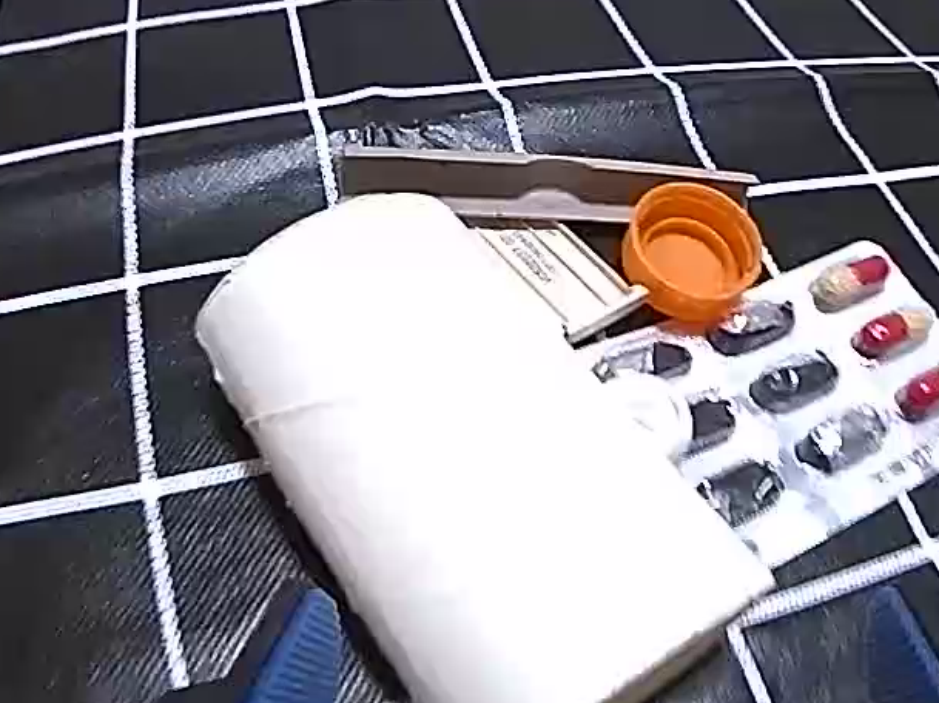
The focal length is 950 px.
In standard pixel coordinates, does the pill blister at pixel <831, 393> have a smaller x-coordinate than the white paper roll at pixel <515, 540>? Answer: No
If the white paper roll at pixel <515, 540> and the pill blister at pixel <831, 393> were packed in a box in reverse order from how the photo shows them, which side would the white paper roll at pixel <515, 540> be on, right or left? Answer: Right
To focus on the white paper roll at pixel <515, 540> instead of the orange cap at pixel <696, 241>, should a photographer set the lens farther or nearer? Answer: Nearer
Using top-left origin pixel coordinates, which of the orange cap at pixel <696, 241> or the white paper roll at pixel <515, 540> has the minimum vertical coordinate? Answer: The orange cap
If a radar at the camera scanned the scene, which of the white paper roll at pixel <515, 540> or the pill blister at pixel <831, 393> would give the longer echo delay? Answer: The pill blister
